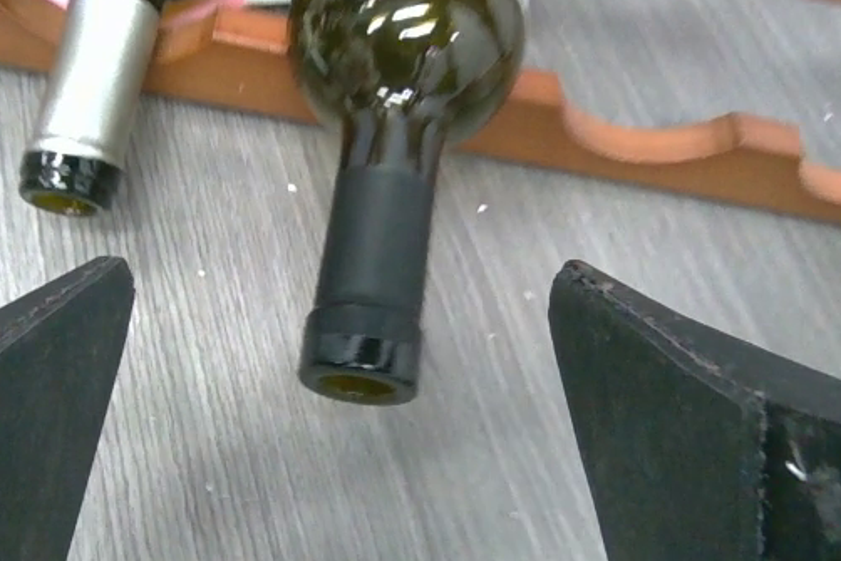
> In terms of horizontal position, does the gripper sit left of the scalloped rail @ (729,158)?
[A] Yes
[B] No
A
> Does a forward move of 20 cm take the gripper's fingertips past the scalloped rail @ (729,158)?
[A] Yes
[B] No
A
